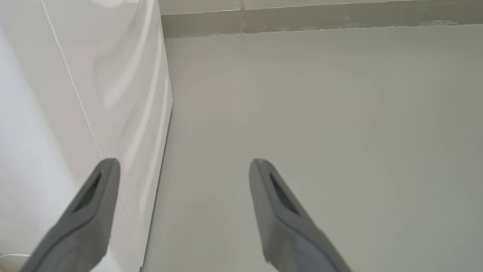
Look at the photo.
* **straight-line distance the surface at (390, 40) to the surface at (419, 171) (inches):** 19.4
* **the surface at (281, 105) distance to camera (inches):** 30.5
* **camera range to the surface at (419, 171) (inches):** 25.1
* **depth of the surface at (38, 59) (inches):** 7.6
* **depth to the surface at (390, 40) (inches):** 39.1
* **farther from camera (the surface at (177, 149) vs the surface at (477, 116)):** surface at (477, 116)
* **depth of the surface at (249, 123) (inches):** 28.6
